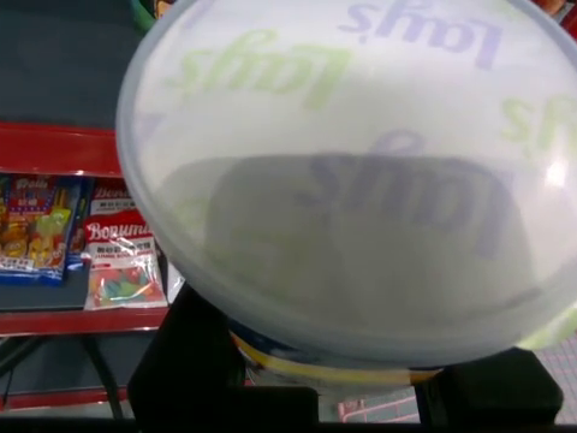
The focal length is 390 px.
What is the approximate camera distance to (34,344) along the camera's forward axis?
36.84 inches

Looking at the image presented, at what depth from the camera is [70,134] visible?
1.037ft

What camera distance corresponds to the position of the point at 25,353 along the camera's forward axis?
0.927m

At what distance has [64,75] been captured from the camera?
346mm

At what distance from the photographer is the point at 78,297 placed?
25.36 inches

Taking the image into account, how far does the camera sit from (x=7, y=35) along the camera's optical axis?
0.360 metres

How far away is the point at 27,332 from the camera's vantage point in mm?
638

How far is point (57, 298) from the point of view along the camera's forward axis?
2.085 ft

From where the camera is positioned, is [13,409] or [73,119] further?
[13,409]

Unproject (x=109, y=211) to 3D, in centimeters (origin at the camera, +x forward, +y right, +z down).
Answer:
(70.6, -32.0, -1.0)

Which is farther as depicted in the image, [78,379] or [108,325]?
[78,379]

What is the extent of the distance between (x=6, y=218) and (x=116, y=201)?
17.1 centimetres

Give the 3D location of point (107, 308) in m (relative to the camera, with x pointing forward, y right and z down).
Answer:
(0.645, -0.296, 0.151)

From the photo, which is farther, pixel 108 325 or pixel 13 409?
pixel 13 409

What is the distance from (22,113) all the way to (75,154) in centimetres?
4.8

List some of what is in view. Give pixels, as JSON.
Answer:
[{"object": "chip can", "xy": [374, 168]}]

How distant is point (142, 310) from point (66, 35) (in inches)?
17.28

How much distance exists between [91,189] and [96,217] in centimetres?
7.3
